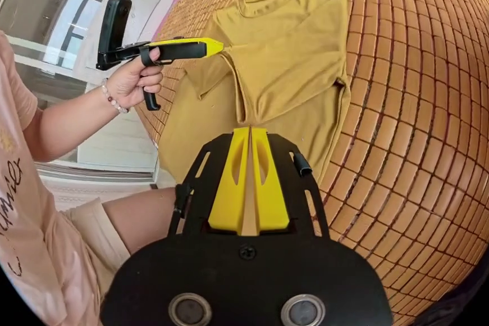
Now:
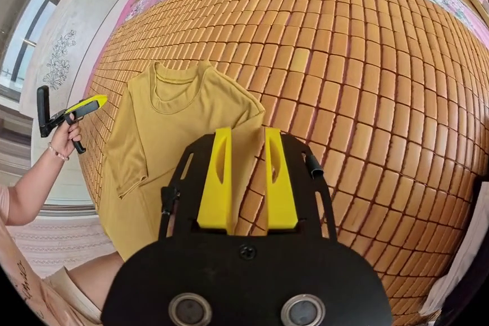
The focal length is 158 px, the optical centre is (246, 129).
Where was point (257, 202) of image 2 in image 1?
[358, 38]
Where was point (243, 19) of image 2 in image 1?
out of view
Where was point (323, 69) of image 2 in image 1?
out of view
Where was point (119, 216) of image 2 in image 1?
[193, 123]
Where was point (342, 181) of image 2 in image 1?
[408, 22]
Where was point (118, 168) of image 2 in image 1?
[201, 76]
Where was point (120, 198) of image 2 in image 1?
[200, 101]
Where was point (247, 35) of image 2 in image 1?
out of view
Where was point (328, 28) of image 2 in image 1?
out of view
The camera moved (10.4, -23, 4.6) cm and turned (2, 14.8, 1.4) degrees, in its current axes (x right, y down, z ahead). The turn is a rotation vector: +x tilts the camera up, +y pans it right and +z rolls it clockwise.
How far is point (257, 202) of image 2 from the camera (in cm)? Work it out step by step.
In image 1: (358, 38)
Lens distortion: too large to triangulate
Depth: about 18.5 cm
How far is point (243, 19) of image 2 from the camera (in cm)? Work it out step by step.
In image 1: out of view, so can't triangulate
Depth: about 25.9 cm
